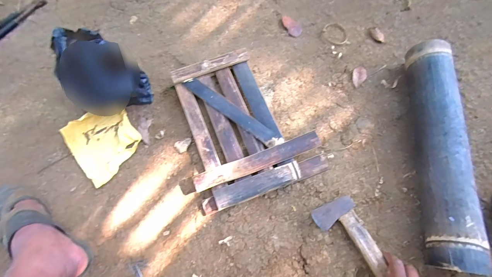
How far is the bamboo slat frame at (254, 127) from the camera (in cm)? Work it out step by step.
Edge pixels: (215, 56), (266, 193)
Physical span ≈ 33.9 cm
Apparent span = √((266 - 215)² + (193 - 56)²) = 146 px
Focal length ≈ 260 px
Distance from the camera = focal length · physical span / apparent span = 260 · 33.9 / 146 = 60.4 cm
